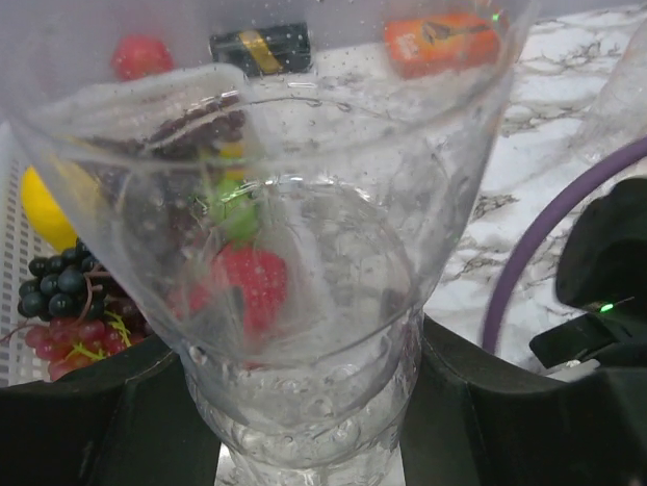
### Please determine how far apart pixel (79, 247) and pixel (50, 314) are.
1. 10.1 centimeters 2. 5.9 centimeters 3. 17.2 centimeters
2

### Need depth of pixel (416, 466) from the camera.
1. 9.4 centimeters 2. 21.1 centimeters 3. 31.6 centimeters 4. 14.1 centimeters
1

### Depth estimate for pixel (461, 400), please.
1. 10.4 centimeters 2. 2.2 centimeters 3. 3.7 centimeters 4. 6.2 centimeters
4

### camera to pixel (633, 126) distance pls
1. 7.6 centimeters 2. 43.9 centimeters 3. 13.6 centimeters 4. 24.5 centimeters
2

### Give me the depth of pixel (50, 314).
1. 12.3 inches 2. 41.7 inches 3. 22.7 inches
1

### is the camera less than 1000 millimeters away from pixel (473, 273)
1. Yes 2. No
1

